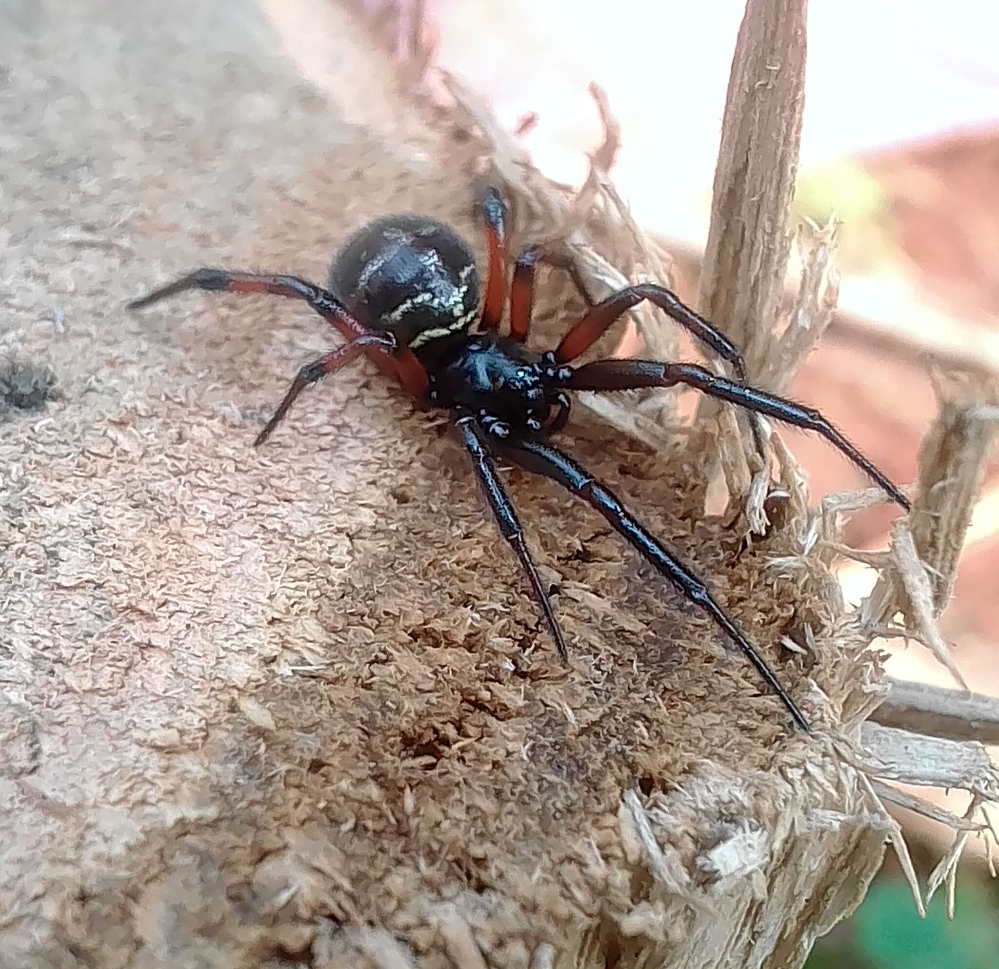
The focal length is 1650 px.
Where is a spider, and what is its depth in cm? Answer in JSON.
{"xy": [506, 380], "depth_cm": 5.0}
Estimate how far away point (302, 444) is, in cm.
4.4
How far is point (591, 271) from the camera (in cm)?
4.7
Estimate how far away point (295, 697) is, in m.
0.039
